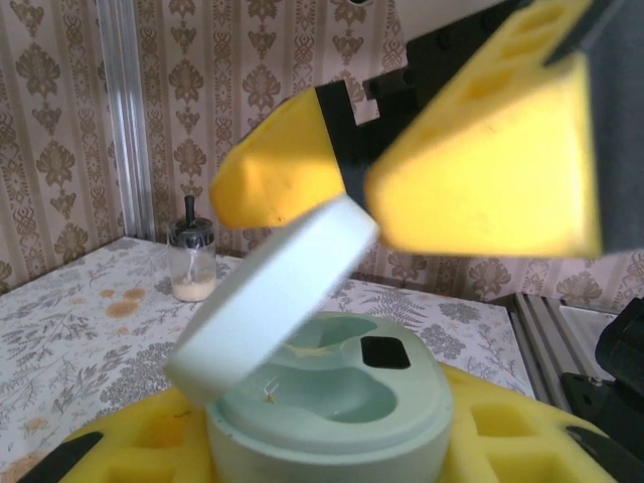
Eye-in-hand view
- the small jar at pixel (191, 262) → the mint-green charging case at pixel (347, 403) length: 521 mm
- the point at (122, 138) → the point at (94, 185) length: 101 mm
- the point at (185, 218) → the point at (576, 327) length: 590 mm
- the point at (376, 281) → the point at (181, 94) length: 486 mm
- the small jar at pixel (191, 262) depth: 544 mm
